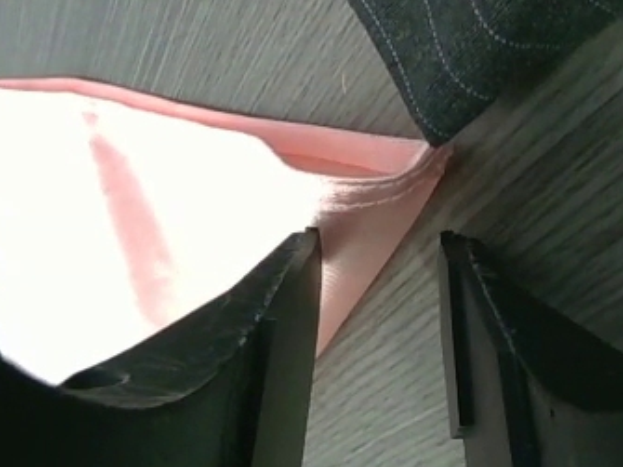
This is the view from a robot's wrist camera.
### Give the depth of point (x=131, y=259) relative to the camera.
Approx. 0.285 m

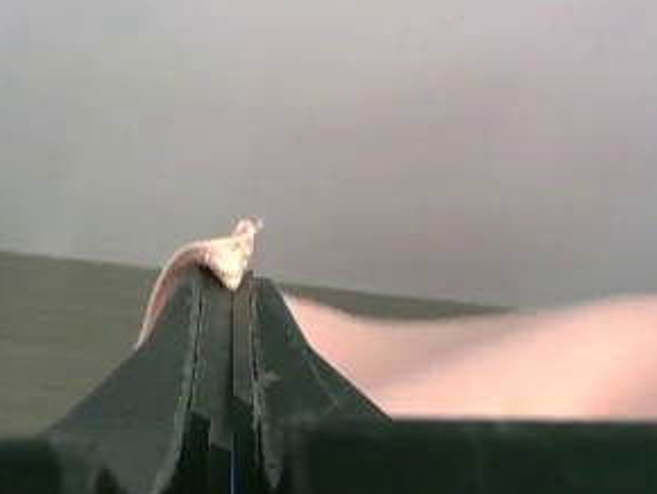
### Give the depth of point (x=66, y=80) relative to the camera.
Approx. 0.519 m

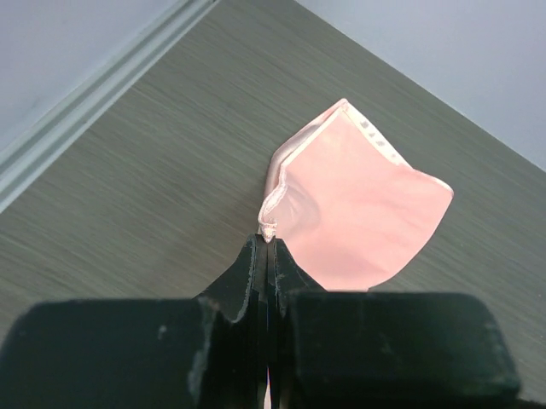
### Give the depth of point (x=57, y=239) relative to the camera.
Approx. 0.335 m

